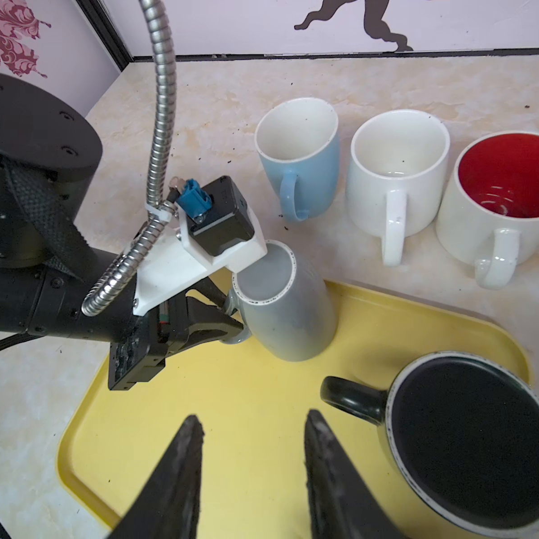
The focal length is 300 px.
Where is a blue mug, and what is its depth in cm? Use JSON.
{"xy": [297, 130], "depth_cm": 33.2}
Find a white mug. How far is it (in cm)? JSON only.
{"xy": [399, 147], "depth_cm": 30.7}
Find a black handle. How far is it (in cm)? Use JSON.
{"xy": [357, 399], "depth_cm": 19.6}
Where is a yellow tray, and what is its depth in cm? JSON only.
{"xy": [249, 394], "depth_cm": 29.4}
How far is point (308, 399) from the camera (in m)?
0.277
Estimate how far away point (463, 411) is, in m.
0.165
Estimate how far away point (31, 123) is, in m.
0.132
